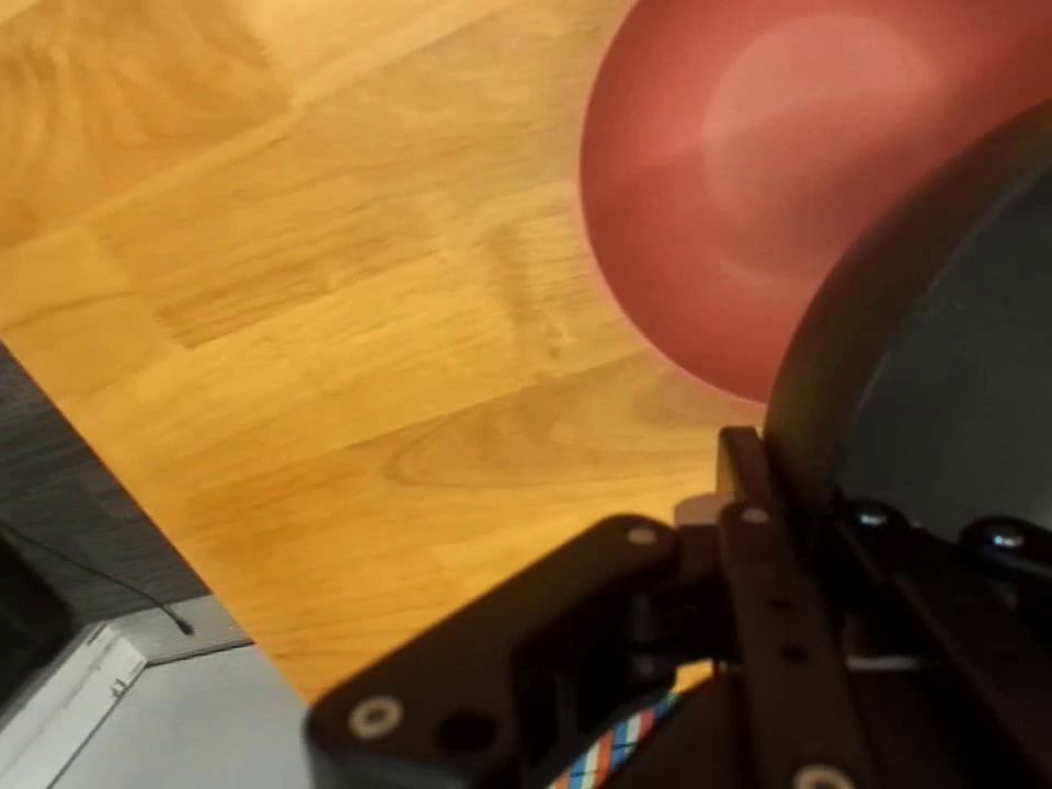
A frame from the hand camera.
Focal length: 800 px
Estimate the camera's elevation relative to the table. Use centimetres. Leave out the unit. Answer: 33.1
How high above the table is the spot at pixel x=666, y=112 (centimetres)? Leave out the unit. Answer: 1.7
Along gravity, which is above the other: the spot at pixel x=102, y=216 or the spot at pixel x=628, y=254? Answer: spot at pixel x=628, y=254
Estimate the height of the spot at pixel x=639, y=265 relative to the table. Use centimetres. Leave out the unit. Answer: 4.3
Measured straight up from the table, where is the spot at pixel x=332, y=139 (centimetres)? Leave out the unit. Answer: 0.0
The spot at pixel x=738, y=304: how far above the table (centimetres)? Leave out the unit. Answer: 1.9
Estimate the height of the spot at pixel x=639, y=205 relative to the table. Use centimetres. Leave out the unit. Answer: 3.1
